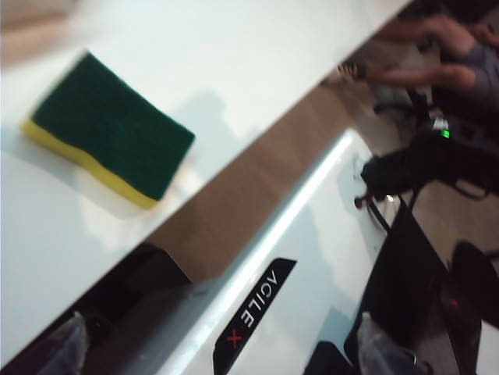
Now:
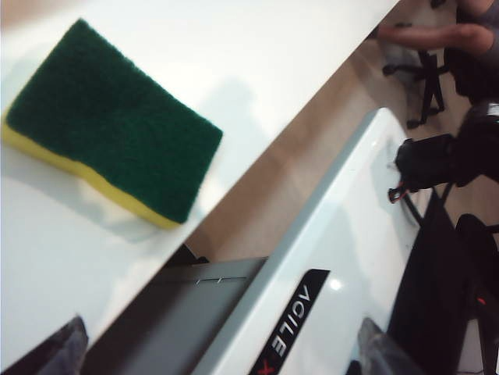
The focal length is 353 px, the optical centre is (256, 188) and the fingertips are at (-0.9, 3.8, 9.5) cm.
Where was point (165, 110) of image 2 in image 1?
[149, 117]
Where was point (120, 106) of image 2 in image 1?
[115, 113]
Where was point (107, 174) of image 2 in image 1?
[102, 159]
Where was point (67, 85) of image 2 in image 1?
[77, 97]
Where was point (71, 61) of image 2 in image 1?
[80, 80]
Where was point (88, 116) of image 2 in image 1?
[90, 118]
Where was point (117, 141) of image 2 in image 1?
[111, 137]
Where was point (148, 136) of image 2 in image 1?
[135, 135]
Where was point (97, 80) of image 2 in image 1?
[98, 95]
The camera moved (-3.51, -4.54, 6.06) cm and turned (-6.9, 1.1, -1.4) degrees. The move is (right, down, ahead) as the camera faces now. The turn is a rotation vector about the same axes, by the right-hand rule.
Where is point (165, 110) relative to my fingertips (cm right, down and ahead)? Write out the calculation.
In image 1: (149, 117)
Lens distortion: small
Without the rotation = (149, 117) rotated by (6.9, -1.1, 1.4) degrees = (140, 68)
Disparity in y = 68 − 110 = -42 px
Pixels from centre = 68 − 188 = -120 px
Depth = (focal length × move down − pixels from centre × move ahead) / disparity = (353 × (-4.54) − (-120) × 6.06) / (-42) = (-1602.62 − (-727.2)) / (-42) = -875.42 / (-42) = 20.8 cm
Right of the camera = (x − centre x) × depth / focal length = (165 − 256) × 20.8 / 353 = -5.4 cm
Down from the camera = (y − centre y) × depth / focal length = (110 − 188) × 20.8 / 353 = -4.6 cm
From the fingertips = (right, down, depth) − fingertips = (-5.4, -4.6, 20.8) − (-0.9, 3.8, 9.5) = (-4.5, -8.4, 11.3) cm
Between the fingers? no
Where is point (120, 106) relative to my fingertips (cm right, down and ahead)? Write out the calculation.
In image 1: (115, 113)
Lens distortion: small
Without the rotation = (115, 113) rotated by (6.9, -1.1, 1.4) degrees = (105, 63)
Disparity in y = 63 − 106 = -43 px
Pixels from centre = 63 − 188 = -125 px
Depth = (focal length × move down − pixels from centre × move ahead) / disparity = (353 × (-4.54) − (-125) × 6.06) / (-43) = (-1602.62 − (-757.5)) / (-43) = -845.12 / (-43) = 19.7 cm
Right of the camera = (x − centre x) × depth / focal length = (120 − 256) × 19.7 / 353 = -7.6 cm
Down from the camera = (y − centre y) × depth / focal length = (106 − 188) × 19.7 / 353 = -4.6 cm
From the fingertips = (right, down, depth) − fingertips = (-7.6, -4.6, 19.7) − (-0.9, 3.8, 9.5) = (-6.7, -8.4, 10.2) cm
Between the fingers? no
